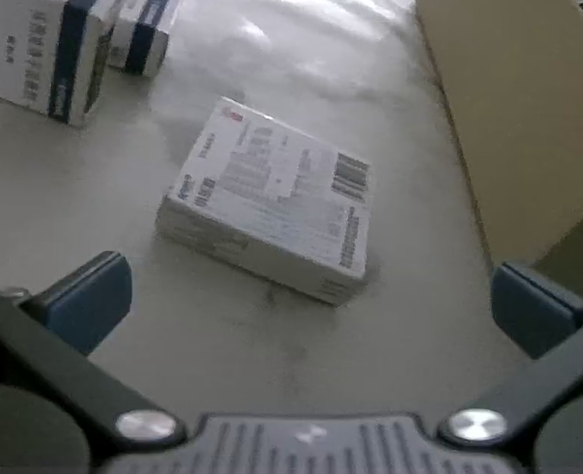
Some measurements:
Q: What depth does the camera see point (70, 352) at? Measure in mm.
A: 81 millimetres.
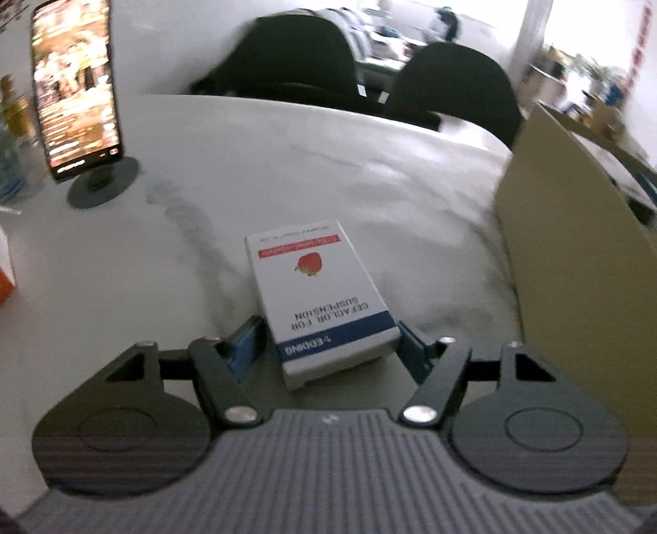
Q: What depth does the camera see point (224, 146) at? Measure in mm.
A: 274 millimetres.
